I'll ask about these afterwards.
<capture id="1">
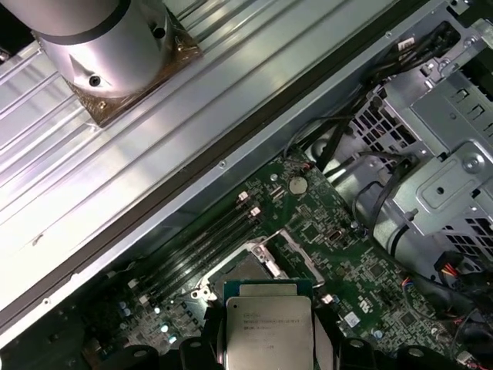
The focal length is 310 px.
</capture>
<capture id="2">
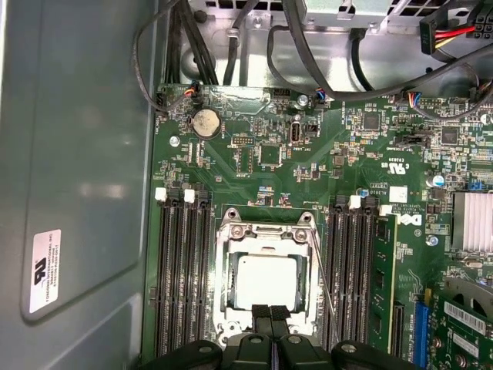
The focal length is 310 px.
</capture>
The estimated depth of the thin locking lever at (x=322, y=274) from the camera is 8.7 inches.
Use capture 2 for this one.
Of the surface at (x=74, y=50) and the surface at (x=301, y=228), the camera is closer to the surface at (x=74, y=50).
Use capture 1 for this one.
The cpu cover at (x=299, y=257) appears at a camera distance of 12.9 inches.
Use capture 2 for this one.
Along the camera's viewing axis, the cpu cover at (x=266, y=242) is 8.7 inches out.
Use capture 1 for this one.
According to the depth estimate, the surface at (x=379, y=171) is 13.7 inches from the camera.
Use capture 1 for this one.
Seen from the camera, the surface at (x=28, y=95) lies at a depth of 15.4 inches.
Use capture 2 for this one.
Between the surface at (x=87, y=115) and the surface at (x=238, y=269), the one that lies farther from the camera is the surface at (x=238, y=269).
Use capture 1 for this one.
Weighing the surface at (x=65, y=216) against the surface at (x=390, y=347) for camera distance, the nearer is the surface at (x=390, y=347).
